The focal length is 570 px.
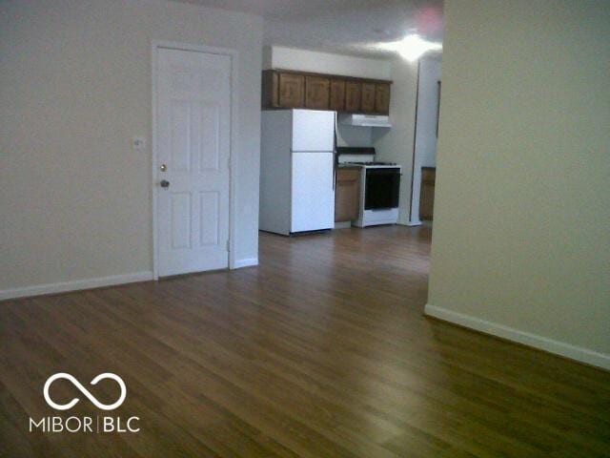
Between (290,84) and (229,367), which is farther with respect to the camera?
(290,84)

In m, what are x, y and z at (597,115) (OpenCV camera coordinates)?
(1.76, -0.68, 3.44)

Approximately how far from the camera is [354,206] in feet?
28.3

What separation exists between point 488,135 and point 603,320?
142 cm

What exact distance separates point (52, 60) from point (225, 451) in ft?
11.4

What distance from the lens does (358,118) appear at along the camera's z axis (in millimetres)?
8688

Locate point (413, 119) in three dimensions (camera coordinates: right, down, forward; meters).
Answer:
(1.67, -1.69, 8.82)

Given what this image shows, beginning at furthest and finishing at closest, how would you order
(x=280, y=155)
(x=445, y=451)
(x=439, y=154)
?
1. (x=280, y=155)
2. (x=439, y=154)
3. (x=445, y=451)

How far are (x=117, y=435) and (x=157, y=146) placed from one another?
313 cm

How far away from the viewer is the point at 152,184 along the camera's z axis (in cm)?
520

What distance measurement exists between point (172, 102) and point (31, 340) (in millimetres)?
2489

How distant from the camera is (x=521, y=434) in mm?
2678

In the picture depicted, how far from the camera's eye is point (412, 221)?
29.7ft

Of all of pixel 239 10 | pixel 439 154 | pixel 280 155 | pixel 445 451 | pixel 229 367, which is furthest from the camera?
pixel 280 155

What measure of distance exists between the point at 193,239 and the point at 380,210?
13.1 ft

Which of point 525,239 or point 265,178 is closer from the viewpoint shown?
point 525,239

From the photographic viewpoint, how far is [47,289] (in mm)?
4703

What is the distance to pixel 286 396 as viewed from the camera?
3.03m

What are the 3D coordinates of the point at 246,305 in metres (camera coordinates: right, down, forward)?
(-0.48, 0.62, 4.64)

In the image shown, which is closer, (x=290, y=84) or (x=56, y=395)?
(x=56, y=395)

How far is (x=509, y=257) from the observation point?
394 centimetres

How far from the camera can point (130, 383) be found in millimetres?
3133

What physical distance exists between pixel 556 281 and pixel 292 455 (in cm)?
219
